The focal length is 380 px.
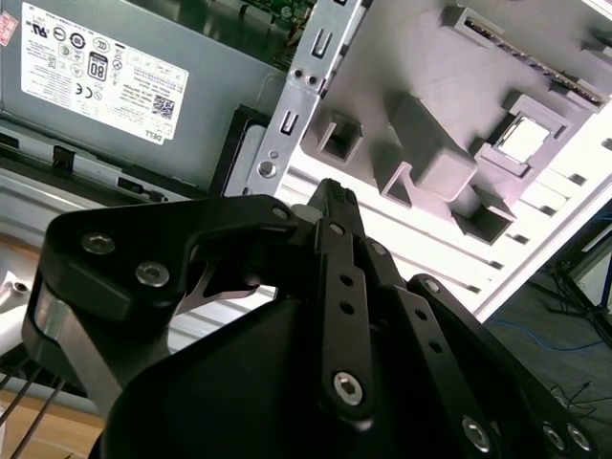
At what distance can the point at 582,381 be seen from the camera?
1.876 m

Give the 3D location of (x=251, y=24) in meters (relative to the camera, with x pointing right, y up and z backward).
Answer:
(-0.044, 0.163, -0.302)

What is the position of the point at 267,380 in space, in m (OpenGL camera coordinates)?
(-0.007, -0.027, -0.067)

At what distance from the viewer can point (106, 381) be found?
6.7 centimetres

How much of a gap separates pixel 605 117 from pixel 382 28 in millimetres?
220

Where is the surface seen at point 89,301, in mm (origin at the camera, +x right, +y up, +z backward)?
(-41, -14, -71)

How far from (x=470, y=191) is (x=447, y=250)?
0.077 meters

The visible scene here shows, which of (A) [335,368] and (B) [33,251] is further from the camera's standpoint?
(B) [33,251]

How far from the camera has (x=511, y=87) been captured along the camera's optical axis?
1.054 feet

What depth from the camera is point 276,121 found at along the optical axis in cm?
18.0

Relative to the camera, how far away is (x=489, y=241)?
361 mm

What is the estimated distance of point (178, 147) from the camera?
0.664ft

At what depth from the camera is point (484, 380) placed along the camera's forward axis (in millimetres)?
94

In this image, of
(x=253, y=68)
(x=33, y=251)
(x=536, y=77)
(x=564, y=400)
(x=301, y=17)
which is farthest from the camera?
(x=564, y=400)

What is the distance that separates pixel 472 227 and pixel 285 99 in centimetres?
27.4

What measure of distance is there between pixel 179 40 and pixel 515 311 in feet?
5.977

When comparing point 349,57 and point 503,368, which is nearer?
point 503,368

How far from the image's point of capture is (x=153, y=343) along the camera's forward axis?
0.245 ft

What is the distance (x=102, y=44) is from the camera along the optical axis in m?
0.177

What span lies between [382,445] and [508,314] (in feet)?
6.076

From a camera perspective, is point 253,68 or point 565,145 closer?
point 253,68

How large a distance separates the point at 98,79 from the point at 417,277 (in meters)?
0.177

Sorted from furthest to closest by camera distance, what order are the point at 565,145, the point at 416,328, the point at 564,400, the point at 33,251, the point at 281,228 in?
the point at 564,400, the point at 33,251, the point at 565,145, the point at 281,228, the point at 416,328
